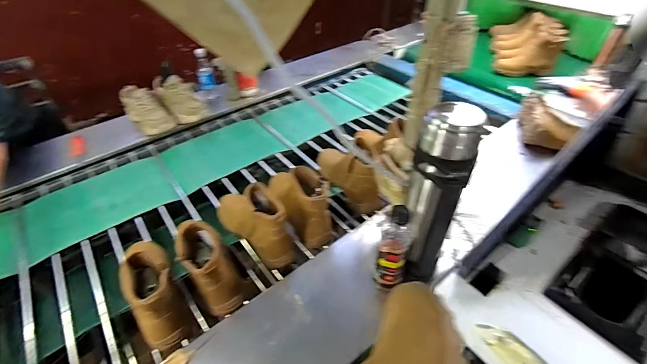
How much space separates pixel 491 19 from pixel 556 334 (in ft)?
6.57

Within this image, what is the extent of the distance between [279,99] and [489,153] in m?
0.91

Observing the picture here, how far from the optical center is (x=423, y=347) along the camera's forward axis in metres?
0.37

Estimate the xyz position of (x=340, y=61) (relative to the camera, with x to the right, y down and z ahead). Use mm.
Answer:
(94, -650, 1714)

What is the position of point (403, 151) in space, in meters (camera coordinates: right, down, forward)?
(0.181, -0.069, 0.721)

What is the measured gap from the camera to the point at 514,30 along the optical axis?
69.78 inches

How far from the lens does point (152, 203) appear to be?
3.306 ft

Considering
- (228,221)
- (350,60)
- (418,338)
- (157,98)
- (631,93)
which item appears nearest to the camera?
(418,338)

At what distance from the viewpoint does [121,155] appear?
111.9 cm

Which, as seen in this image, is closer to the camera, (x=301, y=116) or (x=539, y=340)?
(x=539, y=340)

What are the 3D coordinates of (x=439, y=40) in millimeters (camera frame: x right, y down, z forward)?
(193, -236, 529)

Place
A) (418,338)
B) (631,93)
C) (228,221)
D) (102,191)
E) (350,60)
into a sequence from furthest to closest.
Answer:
(350,60)
(102,191)
(228,221)
(631,93)
(418,338)

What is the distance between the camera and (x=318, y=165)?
41.53 inches

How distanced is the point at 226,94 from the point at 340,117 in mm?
504

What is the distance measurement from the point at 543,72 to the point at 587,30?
18.02 inches

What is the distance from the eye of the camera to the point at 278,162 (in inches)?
45.48

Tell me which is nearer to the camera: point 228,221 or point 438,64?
point 438,64

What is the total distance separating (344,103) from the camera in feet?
4.93

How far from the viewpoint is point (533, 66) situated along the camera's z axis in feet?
4.98

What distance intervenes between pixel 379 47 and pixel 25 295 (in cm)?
183.4

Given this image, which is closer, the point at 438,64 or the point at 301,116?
the point at 438,64

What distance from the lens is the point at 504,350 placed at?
485 millimetres

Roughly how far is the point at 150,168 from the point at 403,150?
2.858 feet
